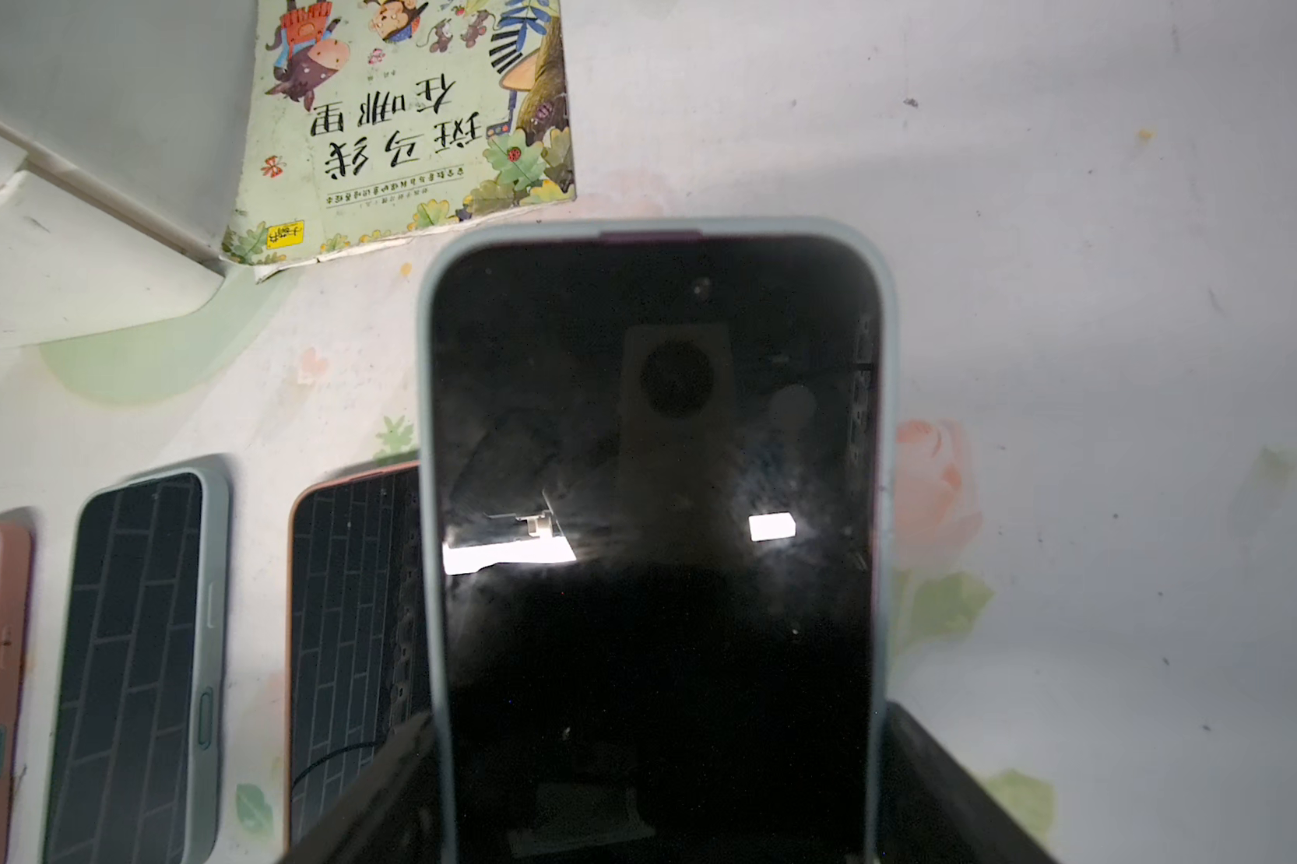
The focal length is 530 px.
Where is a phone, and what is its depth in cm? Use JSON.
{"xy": [631, 746], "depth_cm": 8.0}
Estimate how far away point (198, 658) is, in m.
0.211
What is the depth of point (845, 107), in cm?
22.0
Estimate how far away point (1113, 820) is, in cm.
15.0
